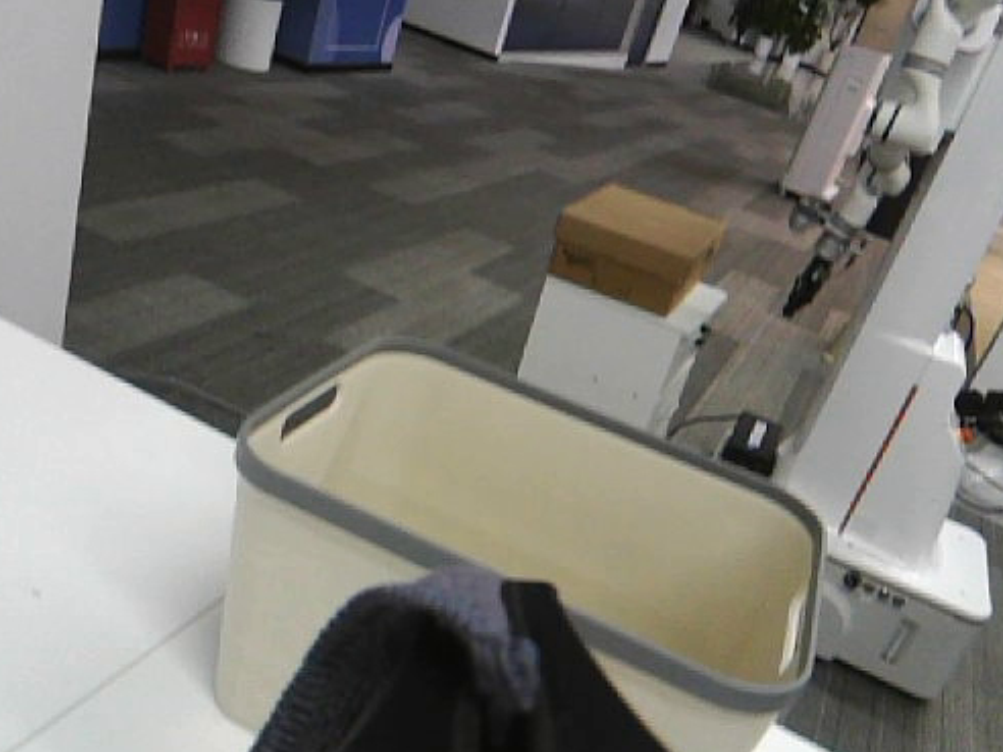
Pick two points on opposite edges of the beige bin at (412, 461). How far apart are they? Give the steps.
True size ≈ 35.8 cm
Opposite edges: (235, 522), (813, 600)
Apparent size = sqrt((813 - 235)^2 + (600 - 522)^2) = 583 px
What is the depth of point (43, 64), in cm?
124.5
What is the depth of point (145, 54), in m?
4.899
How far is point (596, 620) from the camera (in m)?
0.530
